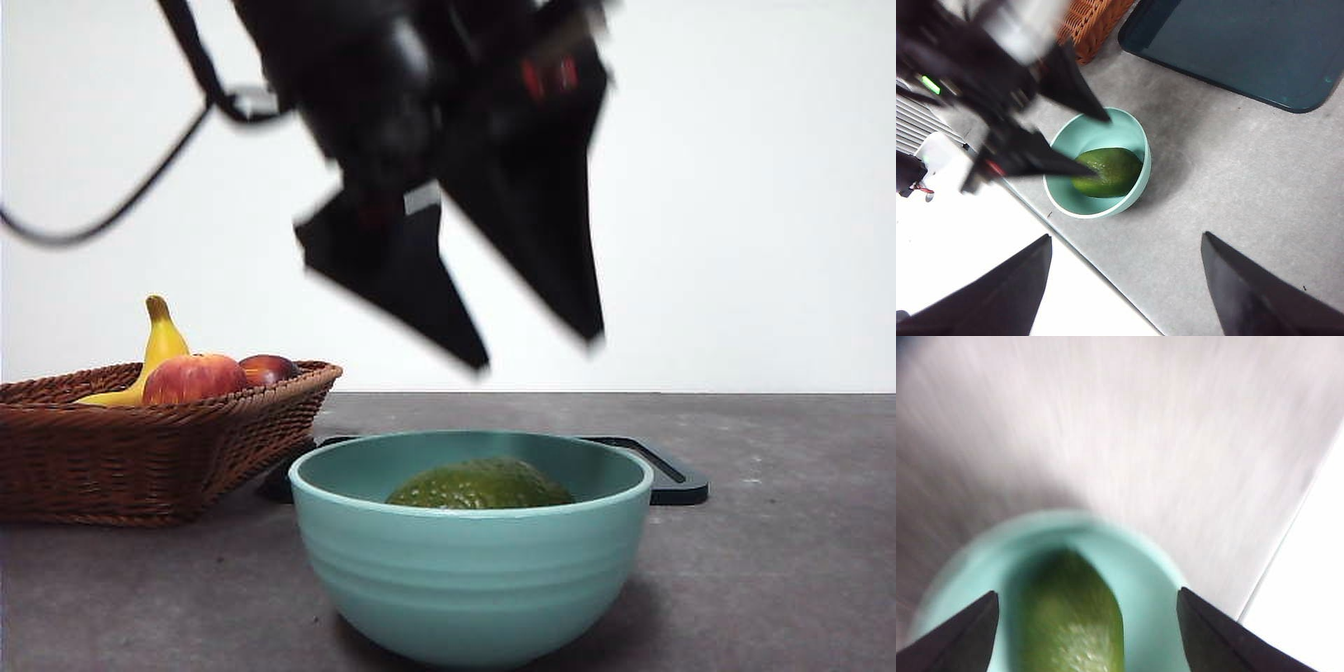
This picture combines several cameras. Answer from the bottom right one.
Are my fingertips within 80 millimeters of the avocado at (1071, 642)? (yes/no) yes
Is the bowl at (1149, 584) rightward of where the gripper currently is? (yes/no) yes
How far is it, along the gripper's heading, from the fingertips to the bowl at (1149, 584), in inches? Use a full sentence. The forward offset of the bowl at (1149, 584) from the gripper's fingertips along the gripper's axis is 2.0 inches.
